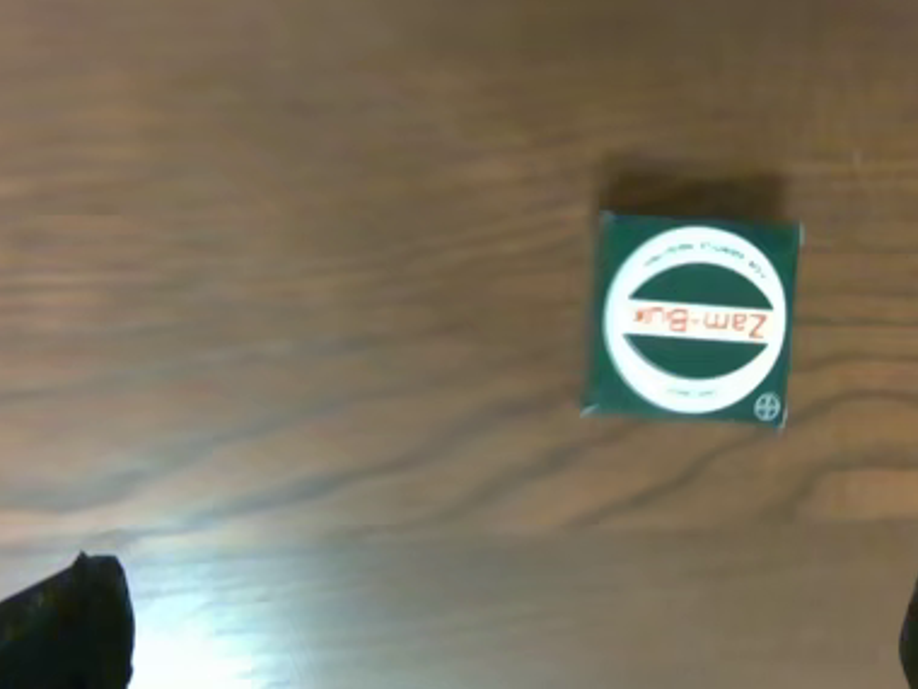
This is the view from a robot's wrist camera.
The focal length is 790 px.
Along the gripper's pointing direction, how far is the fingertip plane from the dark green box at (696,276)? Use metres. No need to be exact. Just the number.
0.15
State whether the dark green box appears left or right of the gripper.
right
